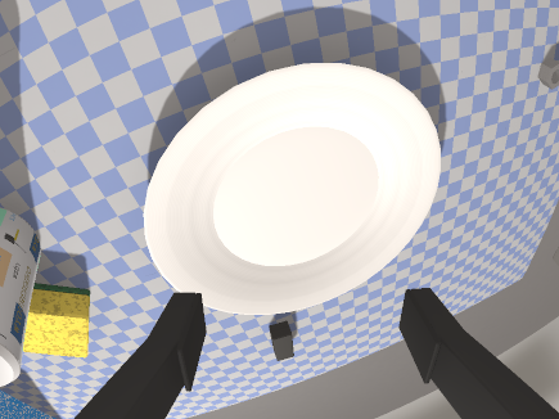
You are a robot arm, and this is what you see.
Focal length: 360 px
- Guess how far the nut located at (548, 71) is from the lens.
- 25.9 cm
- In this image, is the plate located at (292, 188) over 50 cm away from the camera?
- No
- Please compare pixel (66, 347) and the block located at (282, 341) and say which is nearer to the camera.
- Pixel (66, 347)
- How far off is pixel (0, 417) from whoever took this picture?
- 36.2 cm
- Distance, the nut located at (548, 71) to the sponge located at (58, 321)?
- 49.4 cm
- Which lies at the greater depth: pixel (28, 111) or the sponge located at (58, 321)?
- The sponge located at (58, 321)
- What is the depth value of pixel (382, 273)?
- 39.8 cm
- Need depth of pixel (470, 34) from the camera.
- 23.1 cm
